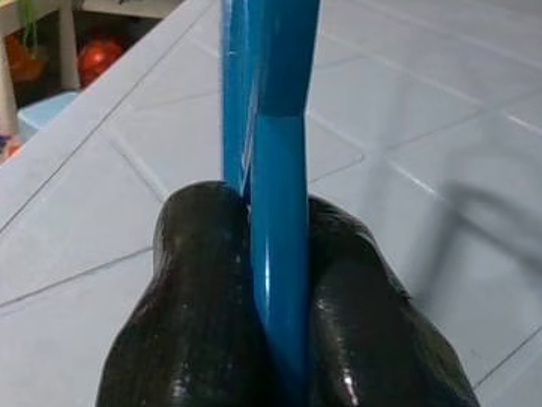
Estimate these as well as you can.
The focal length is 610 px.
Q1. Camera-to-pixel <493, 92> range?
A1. The distance between the lens and pixel <493, 92> is 411 mm.

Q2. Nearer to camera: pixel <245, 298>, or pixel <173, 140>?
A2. Of pixel <245, 298> and pixel <173, 140>, the lower depth value goes to pixel <245, 298>.

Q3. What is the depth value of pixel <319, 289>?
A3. In camera coordinates, pixel <319, 289> has a depth of 68 mm.

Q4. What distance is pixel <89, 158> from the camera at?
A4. Pixel <89, 158> has a depth from the camera of 279 mm.

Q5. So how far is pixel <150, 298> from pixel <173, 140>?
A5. Between pixel <150, 298> and pixel <173, 140>, the distance is 243 mm.

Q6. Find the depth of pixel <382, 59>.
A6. From where the picture was taken, pixel <382, 59> is about 453 mm away.

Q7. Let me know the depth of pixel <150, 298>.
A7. The camera sees pixel <150, 298> at a depth of 69 mm.

